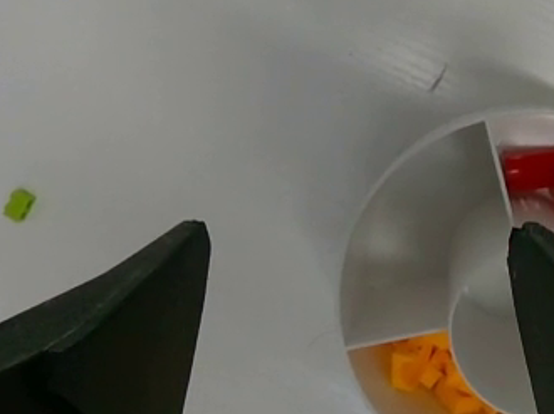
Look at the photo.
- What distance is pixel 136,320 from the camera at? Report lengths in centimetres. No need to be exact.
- 11 centimetres.
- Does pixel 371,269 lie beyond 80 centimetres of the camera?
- no
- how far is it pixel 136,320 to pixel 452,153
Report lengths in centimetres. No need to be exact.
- My estimate is 19 centimetres.
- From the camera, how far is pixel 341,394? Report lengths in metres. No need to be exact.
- Close to 0.37 metres.
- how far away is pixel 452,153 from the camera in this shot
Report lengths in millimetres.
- About 264 millimetres.
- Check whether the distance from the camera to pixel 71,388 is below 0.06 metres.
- no
